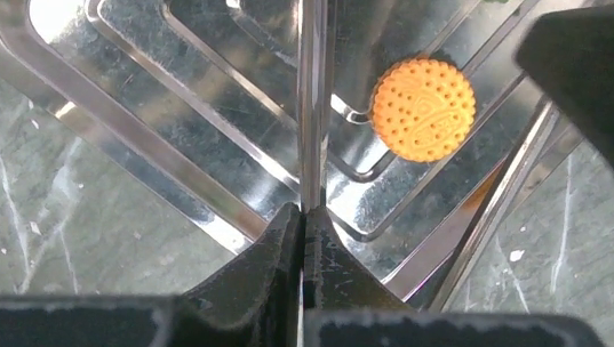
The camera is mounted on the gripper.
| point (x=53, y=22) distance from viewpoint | 22 cm |
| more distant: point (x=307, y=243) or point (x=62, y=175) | point (x=62, y=175) |
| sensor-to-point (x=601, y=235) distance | 26 cm |
